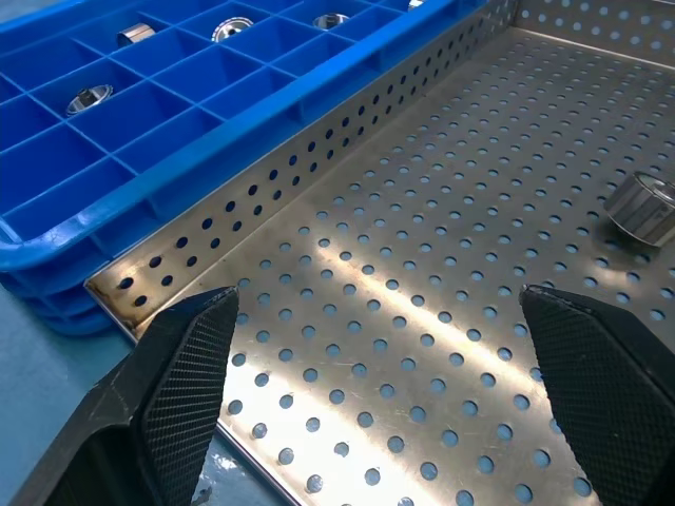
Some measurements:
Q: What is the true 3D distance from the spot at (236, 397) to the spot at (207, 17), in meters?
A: 0.298
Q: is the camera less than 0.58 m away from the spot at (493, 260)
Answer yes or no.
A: Yes
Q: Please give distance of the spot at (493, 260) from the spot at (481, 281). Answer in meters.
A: 0.019
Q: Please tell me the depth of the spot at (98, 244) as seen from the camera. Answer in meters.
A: 0.176
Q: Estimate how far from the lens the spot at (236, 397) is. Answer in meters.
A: 0.190
